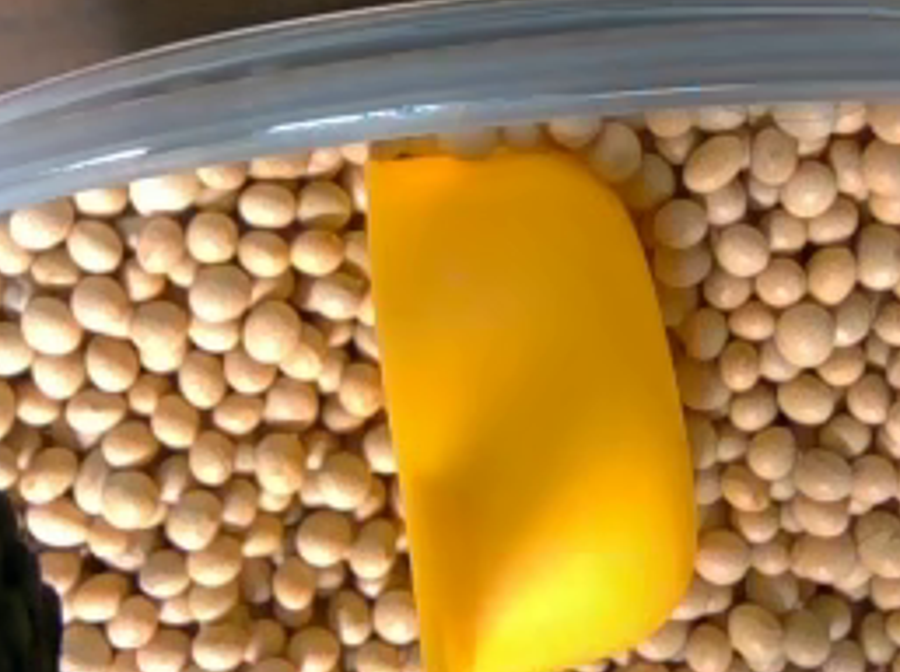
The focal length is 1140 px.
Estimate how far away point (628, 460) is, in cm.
13.4
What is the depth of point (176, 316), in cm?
13.6
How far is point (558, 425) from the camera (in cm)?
13.2
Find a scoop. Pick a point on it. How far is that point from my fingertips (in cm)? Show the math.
Where the fingertips would meet: at (575, 586), depth ~ 9.5 cm
Scoop: at (523, 334), depth ~ 13.0 cm
Forward = object depth - fingertip depth = 13.0 - 9.5 = 3.5 cm
Right of the fingertips ~ -0.6 cm
Down from the fingertips ~ -1.6 cm
Straight-line distance = sqrt(forward**2 + right**2 + down**2) = sqrt(3.5**2 + (-0.6)**2 + (-1.6)**2) = 3.9 cm
